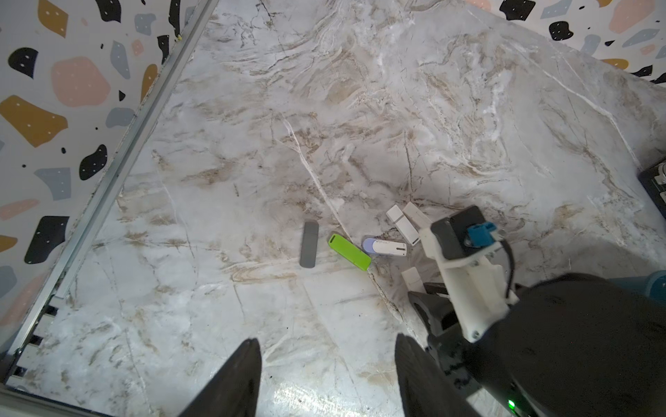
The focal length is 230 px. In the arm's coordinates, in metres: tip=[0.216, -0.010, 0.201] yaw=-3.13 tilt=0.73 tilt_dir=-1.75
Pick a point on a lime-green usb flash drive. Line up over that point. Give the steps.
Lime-green usb flash drive: at (341, 245)
Going straight down, the gripper lands at: (303, 302)
Error right in the image ≈ 0.045 m
Error up in the image ≈ 0.062 m
Image right, in the arm's axes = (cos(yaw), sin(yaw)) = (cos(-3.13), sin(-3.13)) = (-1.000, -0.012)
Image up, in the arm's axes = (-sin(yaw), cos(yaw)) = (0.012, -1.000)
Move = error right × image right + error up × image up = 0.045 × (-1.000, -0.012) + 0.062 × (0.012, -1.000) = (-0.044, -0.063) m
New position = tip + move = (0.216, -0.010) + (-0.044, -0.063) = (0.172, -0.073) m
Distance to move = √((-0.044)² + (-0.063)²) = 0.077 m
Lined up to begin with (within 0.02 m)? 0.077 ≥ 0.02, so no
